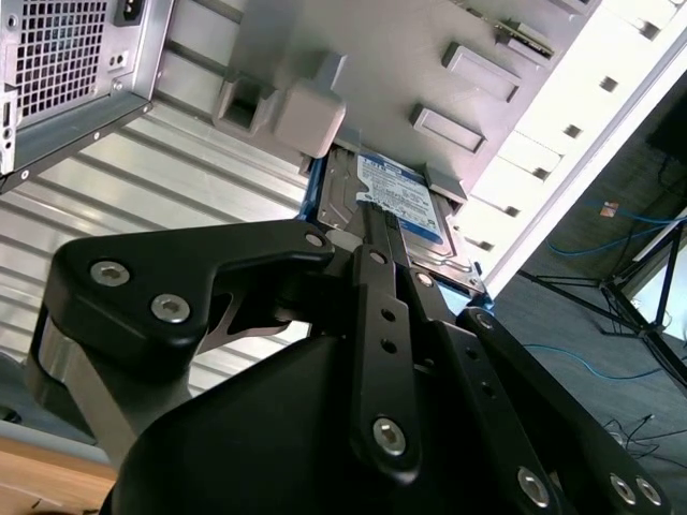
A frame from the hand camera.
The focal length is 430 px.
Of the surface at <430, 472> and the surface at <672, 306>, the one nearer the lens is the surface at <430, 472>.
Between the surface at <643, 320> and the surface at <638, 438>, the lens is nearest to the surface at <643, 320>.
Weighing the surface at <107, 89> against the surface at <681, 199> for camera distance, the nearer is the surface at <107, 89>.
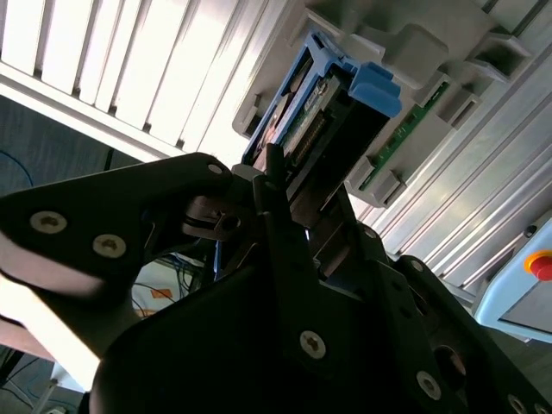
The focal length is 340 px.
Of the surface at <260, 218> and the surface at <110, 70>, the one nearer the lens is the surface at <260, 218>.
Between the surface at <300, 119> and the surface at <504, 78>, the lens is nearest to the surface at <300, 119>.
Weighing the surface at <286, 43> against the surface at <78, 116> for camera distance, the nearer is the surface at <286, 43>.
